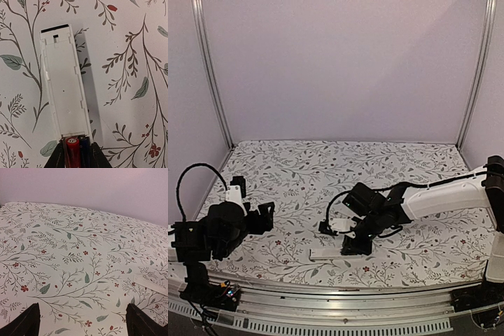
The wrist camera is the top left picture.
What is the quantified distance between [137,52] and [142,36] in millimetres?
21

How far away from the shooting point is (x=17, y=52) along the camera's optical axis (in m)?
0.125

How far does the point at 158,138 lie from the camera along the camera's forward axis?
119 mm

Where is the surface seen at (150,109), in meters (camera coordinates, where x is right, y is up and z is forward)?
(0.068, -0.026, 0.121)

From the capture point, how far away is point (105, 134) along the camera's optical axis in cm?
12.0

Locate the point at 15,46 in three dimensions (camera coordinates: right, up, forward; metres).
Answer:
(-0.073, 0.040, 0.125)

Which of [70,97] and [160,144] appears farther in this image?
[160,144]

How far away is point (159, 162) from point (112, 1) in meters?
0.192

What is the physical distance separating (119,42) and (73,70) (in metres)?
0.059

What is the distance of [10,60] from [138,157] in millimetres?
173

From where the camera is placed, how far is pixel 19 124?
12.1 centimetres

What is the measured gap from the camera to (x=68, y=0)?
0.418 feet

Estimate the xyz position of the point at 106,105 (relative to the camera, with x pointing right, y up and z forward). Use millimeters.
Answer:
(21, -20, 121)

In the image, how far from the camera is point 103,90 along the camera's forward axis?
0.122 m

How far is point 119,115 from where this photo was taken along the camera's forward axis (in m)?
0.121

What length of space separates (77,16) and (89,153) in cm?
13.0

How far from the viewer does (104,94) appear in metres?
0.122

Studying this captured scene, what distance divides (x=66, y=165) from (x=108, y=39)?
0.122 metres

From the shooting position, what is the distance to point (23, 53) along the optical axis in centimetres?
12.4

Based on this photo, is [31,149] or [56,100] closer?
[56,100]

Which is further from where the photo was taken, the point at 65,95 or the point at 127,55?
the point at 127,55
